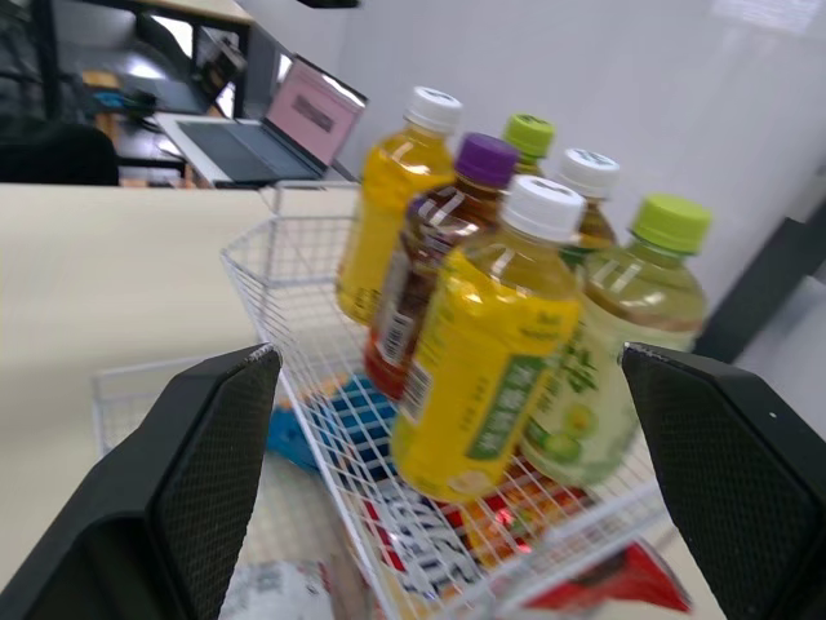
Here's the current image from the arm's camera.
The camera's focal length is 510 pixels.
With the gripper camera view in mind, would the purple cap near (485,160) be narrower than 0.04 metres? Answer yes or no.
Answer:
yes
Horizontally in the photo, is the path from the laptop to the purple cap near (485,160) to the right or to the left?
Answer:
right
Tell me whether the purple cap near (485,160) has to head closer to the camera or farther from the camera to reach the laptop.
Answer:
farther
